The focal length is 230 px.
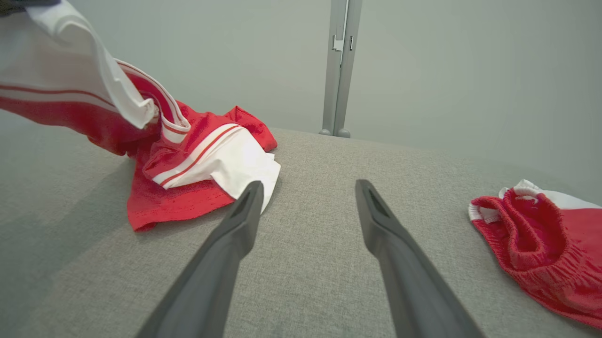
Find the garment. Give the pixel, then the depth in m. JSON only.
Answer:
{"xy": [197, 165], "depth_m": 0.231}

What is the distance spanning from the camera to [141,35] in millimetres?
702

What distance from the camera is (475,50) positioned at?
52.1 centimetres

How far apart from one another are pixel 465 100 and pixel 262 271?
653mm

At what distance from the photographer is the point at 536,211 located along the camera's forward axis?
7.85 inches

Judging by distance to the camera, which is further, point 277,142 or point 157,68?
point 157,68

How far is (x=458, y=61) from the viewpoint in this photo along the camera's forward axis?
0.541 metres

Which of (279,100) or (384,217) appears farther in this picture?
(279,100)

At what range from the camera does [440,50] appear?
1.771 feet

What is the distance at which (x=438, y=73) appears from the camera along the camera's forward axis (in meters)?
0.566

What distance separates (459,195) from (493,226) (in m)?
0.057

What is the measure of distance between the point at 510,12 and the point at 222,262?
717 mm

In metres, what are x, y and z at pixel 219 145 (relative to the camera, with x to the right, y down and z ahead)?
(-0.086, -0.024, 0.247)

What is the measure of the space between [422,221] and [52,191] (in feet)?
1.347

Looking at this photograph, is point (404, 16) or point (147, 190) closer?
point (147, 190)

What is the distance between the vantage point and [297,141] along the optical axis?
0.381m

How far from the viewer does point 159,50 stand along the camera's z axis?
0.712m

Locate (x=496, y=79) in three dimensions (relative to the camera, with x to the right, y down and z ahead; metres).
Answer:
(0.472, -0.214, 0.540)

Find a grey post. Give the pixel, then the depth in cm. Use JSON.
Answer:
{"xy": [335, 65], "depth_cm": 61.0}
